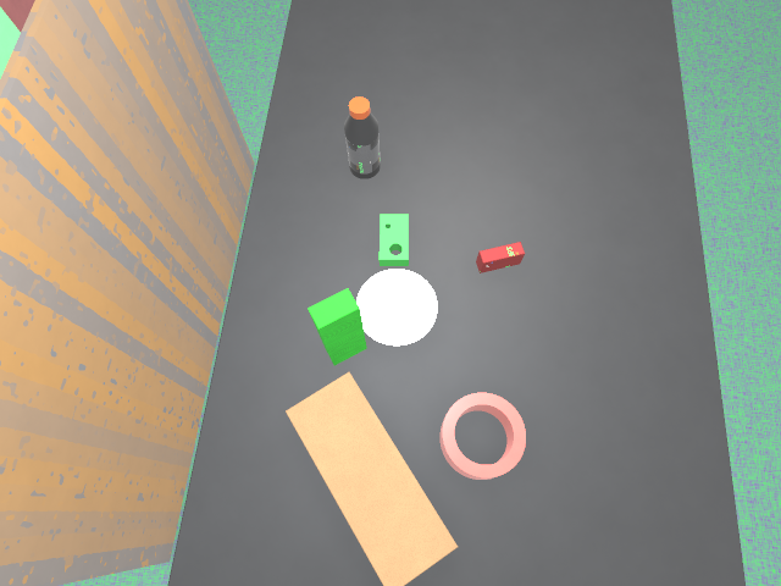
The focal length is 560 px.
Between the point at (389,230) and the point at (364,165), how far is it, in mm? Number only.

115

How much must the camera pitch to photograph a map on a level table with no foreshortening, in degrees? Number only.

22

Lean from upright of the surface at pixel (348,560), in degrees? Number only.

90

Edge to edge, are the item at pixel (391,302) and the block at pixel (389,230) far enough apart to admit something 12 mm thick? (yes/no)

yes

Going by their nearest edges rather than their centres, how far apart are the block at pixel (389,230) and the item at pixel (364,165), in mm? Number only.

82

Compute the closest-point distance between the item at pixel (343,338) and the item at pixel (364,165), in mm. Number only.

263

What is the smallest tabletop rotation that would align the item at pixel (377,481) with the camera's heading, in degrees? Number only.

31

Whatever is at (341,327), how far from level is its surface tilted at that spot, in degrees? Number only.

90

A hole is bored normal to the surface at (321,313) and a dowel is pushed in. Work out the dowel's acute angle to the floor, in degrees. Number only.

90

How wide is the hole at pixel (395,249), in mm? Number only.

20

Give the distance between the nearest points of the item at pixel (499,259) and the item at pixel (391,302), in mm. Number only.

84

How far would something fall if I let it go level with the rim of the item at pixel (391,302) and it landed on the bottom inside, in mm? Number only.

32

